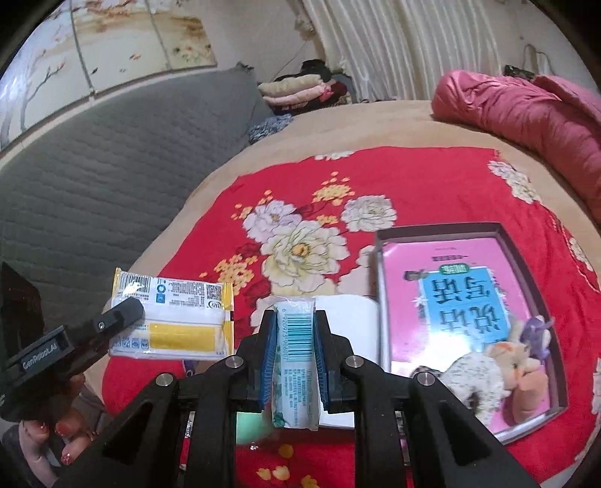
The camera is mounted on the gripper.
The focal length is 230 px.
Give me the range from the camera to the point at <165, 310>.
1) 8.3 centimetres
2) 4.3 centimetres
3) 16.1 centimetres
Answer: 3) 16.1 centimetres
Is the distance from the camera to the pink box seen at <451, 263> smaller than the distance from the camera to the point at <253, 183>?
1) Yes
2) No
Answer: 1) Yes
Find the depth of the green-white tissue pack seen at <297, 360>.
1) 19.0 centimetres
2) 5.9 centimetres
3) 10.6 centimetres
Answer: 3) 10.6 centimetres
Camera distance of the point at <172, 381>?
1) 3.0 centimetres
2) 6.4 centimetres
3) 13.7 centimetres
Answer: 2) 6.4 centimetres
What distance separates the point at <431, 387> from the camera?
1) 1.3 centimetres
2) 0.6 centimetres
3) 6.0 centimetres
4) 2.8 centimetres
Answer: 3) 6.0 centimetres
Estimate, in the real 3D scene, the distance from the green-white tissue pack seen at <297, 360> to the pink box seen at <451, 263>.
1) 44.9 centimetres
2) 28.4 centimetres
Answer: 2) 28.4 centimetres
